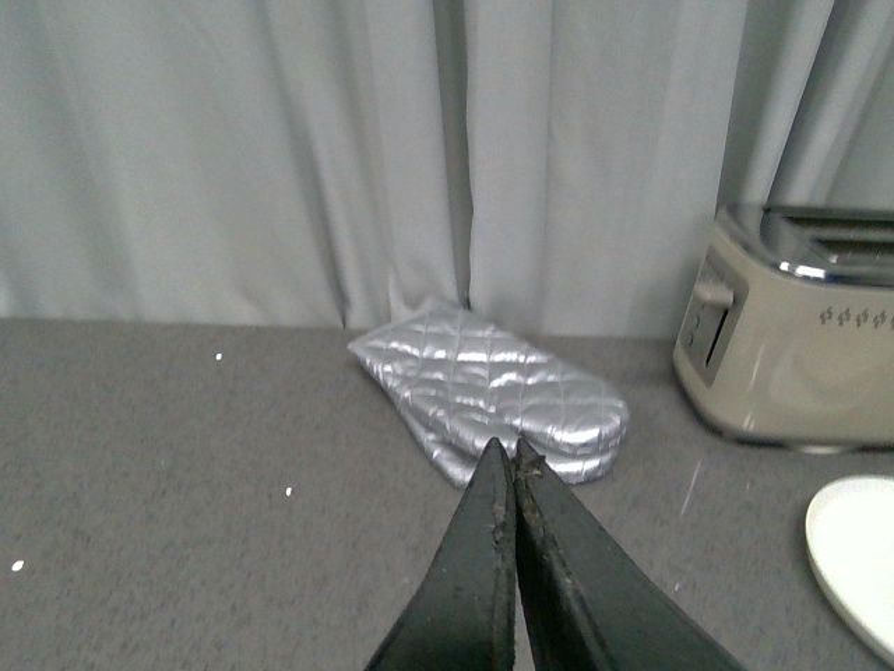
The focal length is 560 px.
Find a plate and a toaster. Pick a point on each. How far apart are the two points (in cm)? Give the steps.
Plate: pixel (852, 510), depth ≈ 44.5 cm
Toaster: pixel (784, 348), depth ≈ 45.4 cm
Difference in the image plane ≈ 14.0 cm
Depth difference = 45.4 - 44.5 = 0.9 cm
Total distance = √(difference in the image plane² + depth difference²) = √(14.0² + 0.9²) = 14.0 cm
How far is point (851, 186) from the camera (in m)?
0.603
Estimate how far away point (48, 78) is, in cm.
53.7
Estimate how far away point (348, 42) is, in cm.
51.6
